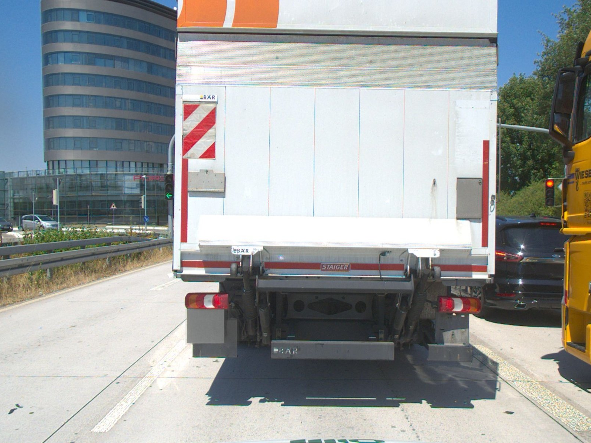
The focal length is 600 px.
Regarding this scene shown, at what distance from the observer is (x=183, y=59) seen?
459 centimetres

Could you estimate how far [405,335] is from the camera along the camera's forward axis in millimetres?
4945

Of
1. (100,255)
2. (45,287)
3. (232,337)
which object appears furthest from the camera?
(100,255)

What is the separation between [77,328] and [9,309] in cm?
240

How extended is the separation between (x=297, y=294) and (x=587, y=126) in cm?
323

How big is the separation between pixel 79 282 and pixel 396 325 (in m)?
10.8

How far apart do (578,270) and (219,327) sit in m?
3.43

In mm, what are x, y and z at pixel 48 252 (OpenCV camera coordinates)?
(-5742, 690, 13995)

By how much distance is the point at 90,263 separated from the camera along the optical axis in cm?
1646

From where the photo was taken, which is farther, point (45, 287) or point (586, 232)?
point (45, 287)

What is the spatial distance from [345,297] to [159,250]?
1922cm

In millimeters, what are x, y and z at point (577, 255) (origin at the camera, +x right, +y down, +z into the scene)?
(2734, 316, 5737)

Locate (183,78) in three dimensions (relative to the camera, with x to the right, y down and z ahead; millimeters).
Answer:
(-865, -1048, 4611)

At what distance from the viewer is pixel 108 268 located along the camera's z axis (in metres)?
17.1

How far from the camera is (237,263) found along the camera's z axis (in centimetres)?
468

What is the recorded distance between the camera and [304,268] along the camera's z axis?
4666 millimetres

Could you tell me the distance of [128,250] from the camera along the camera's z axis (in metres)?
18.7

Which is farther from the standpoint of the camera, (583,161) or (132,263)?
(132,263)

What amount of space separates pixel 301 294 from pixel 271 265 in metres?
0.59

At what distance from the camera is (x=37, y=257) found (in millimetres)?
12573

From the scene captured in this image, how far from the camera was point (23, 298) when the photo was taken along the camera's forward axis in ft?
36.8

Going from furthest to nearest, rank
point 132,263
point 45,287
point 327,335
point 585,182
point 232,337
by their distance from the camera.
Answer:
point 132,263, point 45,287, point 585,182, point 327,335, point 232,337

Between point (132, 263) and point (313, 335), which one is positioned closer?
point (313, 335)
